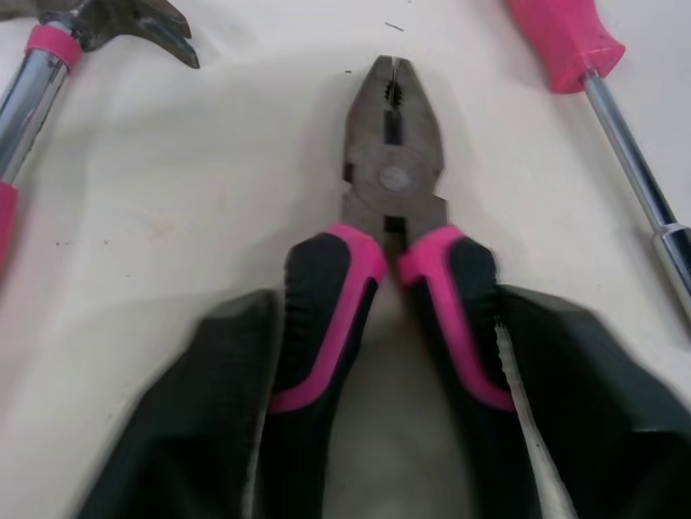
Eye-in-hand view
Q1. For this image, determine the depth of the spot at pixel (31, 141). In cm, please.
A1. 11.1cm

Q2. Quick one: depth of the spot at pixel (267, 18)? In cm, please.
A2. 14.6cm

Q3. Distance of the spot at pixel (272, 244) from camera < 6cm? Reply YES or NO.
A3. NO

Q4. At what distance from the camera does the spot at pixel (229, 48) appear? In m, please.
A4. 0.139m

